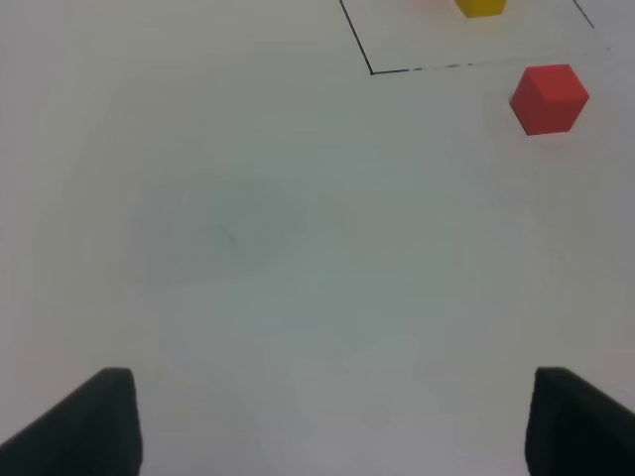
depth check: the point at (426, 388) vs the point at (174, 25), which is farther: The point at (174, 25).
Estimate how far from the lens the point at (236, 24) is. Roughly 53.4 cm.
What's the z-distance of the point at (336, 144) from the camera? Roughly 46.0 cm.
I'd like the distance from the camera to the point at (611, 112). Roughly 50.1 cm.
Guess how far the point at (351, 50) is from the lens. Roughly 52.4 cm.
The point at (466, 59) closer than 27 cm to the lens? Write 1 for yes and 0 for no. 0
